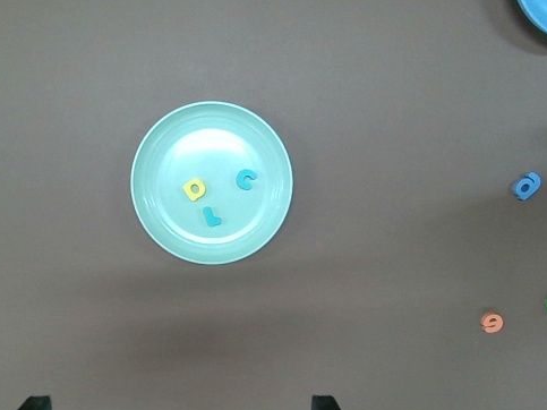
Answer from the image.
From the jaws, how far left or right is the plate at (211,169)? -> Roughly 1.0 cm to the right.
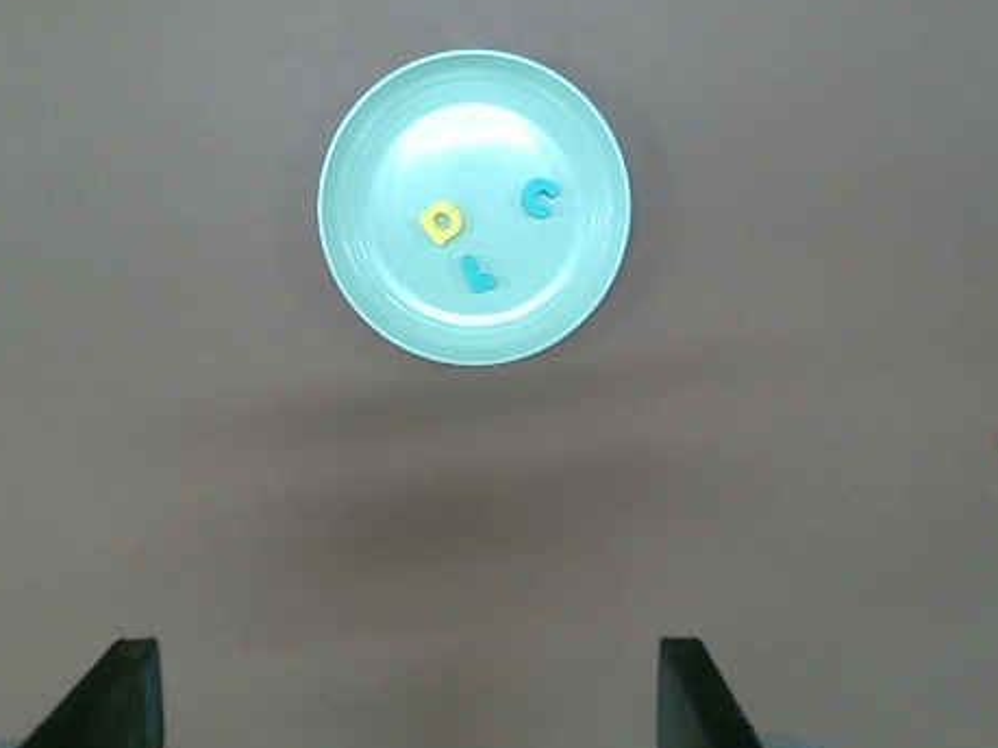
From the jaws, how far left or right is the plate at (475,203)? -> Roughly 1.6 cm to the right.
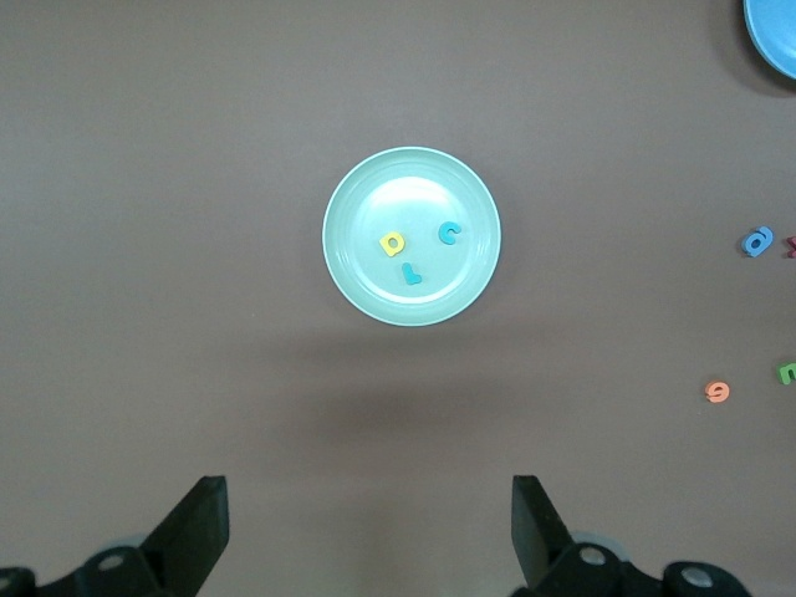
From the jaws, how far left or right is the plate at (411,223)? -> Roughly 2.0 cm to the right.
